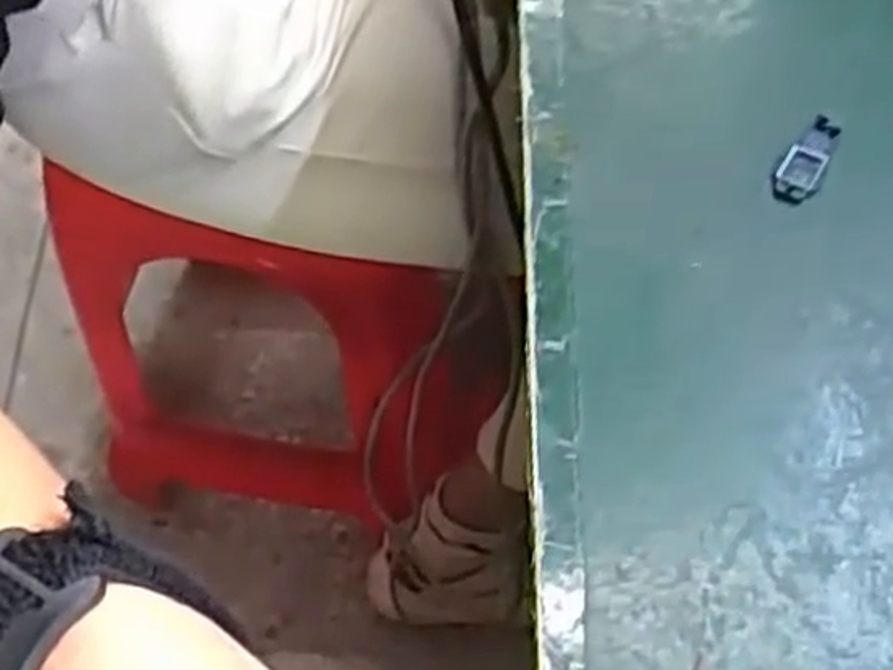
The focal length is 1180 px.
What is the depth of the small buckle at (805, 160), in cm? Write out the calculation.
Edges: (828, 117), (782, 202)
Physical span: about 3.4 cm
Span in pixels = sqrt((828 - 782)^2 + (202 - 117)^2) = 97 px
Distance from the camera = focal length * physical span / span in pixels = 1180 * 3.4 / 97 = 41.4 cm
